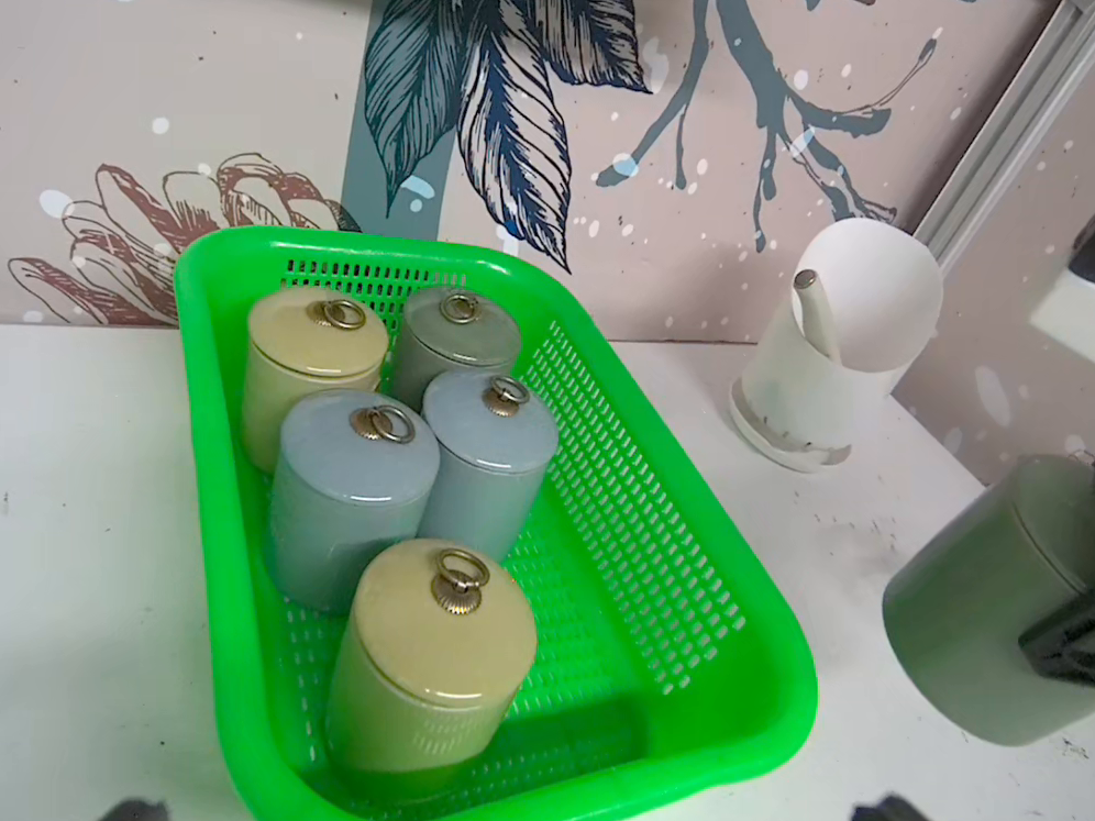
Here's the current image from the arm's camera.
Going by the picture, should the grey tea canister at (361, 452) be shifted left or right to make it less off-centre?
Right
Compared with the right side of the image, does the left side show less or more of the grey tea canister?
More
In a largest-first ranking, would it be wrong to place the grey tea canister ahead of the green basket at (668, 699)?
Yes
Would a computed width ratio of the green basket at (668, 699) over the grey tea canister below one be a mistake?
Yes
